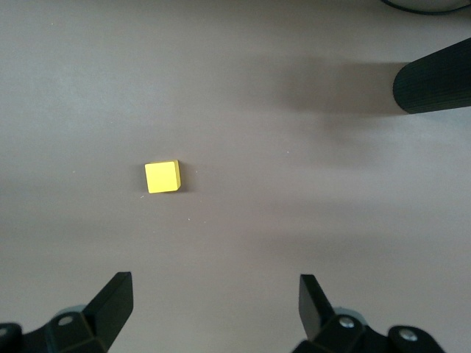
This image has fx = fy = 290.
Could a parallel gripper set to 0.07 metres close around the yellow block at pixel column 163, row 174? yes
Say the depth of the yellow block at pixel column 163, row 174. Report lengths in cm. 47.5 centimetres
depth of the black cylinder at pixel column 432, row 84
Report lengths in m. 0.414 metres
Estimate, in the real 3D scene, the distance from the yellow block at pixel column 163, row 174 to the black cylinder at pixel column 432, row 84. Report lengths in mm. 436 millimetres
